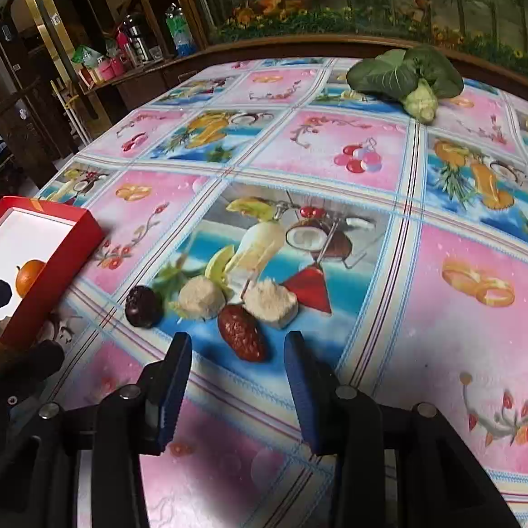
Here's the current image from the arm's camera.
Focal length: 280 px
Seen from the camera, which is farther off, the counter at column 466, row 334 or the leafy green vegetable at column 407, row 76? It's the leafy green vegetable.
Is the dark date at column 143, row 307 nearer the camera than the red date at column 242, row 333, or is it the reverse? That would be the red date.
